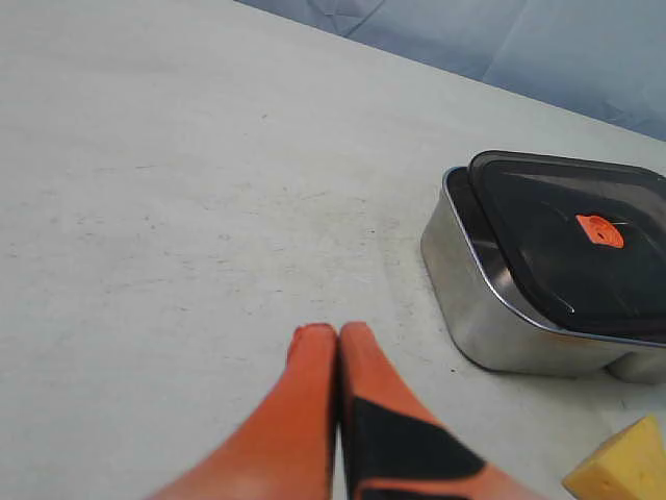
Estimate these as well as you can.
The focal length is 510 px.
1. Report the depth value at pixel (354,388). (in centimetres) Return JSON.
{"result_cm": 8.8}
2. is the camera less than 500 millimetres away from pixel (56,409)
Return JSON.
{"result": true}
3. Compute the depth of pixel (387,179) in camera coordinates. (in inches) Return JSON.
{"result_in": 17.2}
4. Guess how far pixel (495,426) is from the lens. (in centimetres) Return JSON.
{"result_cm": 29.4}
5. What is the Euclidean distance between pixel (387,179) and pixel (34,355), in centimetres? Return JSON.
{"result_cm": 28.9}
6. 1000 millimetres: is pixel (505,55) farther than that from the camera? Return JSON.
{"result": false}
